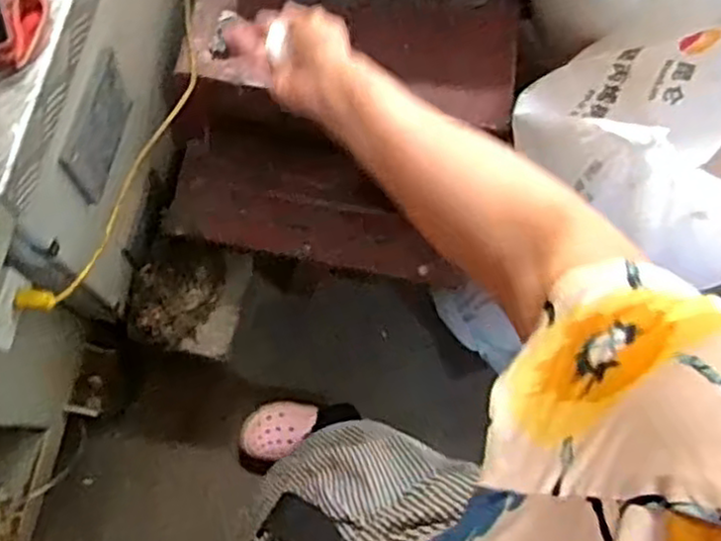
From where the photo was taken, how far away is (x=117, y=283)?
104.2 centimetres

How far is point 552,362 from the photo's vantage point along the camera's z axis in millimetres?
318

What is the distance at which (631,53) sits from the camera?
2.950 ft

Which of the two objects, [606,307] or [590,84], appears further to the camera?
[590,84]

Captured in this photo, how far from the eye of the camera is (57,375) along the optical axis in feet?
3.788

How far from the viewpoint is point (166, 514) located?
1.329 meters

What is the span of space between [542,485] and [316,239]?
0.942 metres

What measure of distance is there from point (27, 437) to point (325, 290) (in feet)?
1.857

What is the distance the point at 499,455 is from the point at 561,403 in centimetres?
3.3

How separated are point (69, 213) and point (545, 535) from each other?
66.2cm

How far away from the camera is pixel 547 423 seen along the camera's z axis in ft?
0.959

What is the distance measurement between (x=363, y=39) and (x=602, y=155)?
0.404 m

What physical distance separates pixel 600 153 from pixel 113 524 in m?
1.053

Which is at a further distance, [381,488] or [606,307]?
[381,488]

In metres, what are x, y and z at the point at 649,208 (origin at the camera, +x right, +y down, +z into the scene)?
(0.286, -0.071, 0.773)

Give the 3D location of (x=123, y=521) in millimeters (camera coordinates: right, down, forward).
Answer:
(-442, 452, 1305)

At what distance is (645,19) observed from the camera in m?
0.936

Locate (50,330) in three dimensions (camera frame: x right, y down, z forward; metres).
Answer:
(-0.519, 0.100, 1.124)

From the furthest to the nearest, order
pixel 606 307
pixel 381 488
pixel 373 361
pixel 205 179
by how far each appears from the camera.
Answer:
pixel 373 361 → pixel 205 179 → pixel 381 488 → pixel 606 307

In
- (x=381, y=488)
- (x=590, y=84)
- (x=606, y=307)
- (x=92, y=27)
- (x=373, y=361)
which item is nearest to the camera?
(x=606, y=307)

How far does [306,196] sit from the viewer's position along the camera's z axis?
118.1cm

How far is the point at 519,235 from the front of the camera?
0.424 metres

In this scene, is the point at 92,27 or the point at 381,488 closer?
the point at 381,488
